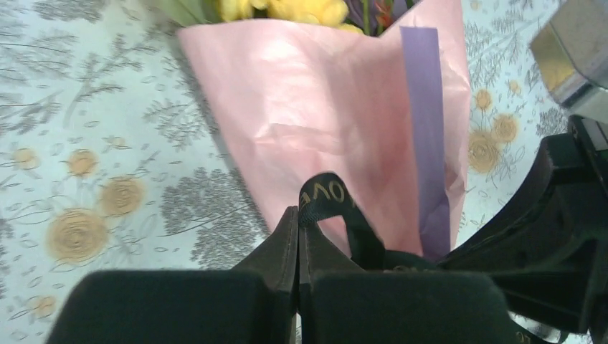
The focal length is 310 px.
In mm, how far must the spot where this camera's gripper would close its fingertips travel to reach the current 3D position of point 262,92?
110

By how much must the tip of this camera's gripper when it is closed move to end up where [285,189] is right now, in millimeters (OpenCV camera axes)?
(-14, -8, 87)

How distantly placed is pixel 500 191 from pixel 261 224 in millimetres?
243

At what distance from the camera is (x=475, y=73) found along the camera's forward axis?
0.322 m

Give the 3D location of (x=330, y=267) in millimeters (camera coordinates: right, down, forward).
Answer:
(6, 24, 80)

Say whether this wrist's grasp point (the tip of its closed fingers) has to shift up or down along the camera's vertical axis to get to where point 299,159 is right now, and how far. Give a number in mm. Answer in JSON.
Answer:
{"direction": "up", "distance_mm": 31}

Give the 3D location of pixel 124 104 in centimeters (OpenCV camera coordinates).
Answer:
(-14.5, -5.7, 24.5)

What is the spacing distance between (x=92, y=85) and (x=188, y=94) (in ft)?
0.239

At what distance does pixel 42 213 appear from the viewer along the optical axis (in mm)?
225

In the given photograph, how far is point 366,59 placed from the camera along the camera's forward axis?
23.7 centimetres

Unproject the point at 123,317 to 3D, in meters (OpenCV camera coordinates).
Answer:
(-0.018, 0.014, 0.031)

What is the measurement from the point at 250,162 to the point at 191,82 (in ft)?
0.303

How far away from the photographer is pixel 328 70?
0.779ft

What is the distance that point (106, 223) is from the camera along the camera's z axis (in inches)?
9.19

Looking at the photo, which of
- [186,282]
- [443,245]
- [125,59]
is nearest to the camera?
[186,282]

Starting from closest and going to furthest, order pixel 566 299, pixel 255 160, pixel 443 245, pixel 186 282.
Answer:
1. pixel 186 282
2. pixel 566 299
3. pixel 443 245
4. pixel 255 160

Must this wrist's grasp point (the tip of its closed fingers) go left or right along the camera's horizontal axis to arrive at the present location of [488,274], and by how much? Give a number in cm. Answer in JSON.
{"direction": "right", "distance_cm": 9.7}

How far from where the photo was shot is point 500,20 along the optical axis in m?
0.337

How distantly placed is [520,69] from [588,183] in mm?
284

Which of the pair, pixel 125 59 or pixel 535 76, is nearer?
pixel 125 59

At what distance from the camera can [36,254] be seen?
0.727 ft

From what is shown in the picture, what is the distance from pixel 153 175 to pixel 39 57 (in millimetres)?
124

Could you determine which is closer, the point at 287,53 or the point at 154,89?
the point at 287,53

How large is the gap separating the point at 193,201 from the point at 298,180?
0.087m

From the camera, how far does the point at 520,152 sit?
0.324m

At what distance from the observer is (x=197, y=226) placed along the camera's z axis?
0.812ft

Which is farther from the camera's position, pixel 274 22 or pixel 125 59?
pixel 125 59
